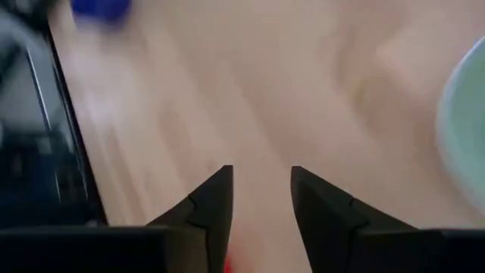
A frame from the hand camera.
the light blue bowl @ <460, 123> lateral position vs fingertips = right 15.7 cm
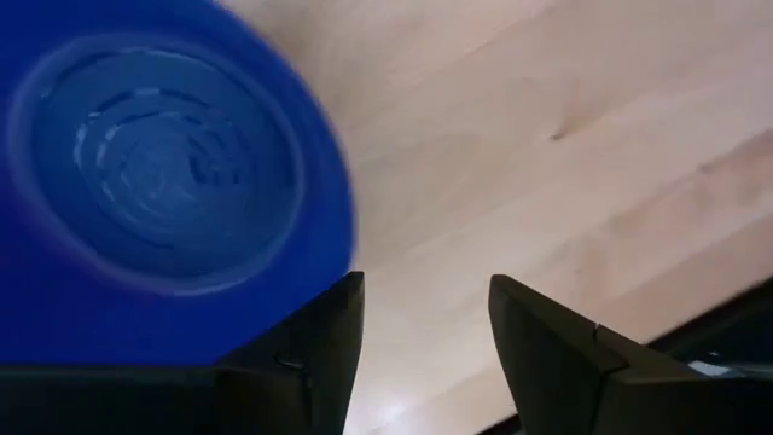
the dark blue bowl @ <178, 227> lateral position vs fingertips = left 8.9 cm
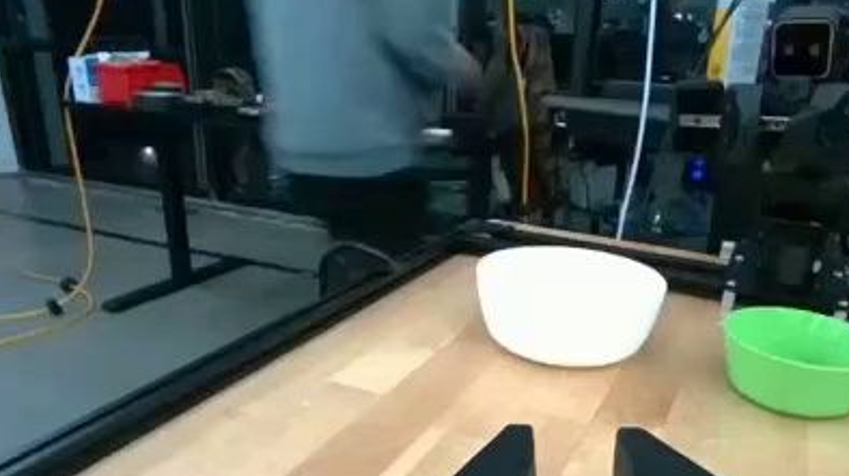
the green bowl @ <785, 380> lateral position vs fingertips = right 18.6 cm
